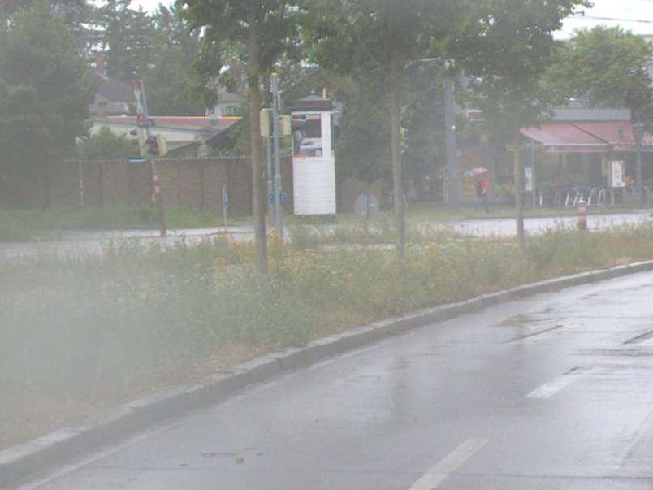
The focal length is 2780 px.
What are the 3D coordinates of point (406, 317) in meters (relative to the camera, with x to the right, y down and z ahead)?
(0.79, 0.71, 27.50)

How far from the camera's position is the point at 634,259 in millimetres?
42471

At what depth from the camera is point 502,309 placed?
3149 cm

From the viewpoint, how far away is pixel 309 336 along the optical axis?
23.0 m

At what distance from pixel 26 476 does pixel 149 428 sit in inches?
102

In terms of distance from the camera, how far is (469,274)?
3400 cm

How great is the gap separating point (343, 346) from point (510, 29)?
17.4 metres

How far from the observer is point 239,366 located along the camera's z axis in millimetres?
20433

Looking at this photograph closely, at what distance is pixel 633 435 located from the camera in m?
16.5

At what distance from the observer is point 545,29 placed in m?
40.3

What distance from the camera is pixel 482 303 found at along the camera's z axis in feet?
100

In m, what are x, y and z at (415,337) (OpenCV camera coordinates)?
(0.83, 0.86, 26.10)

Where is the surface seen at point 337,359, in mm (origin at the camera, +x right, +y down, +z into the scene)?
(92, 926, 22732)

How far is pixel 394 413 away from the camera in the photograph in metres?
17.9
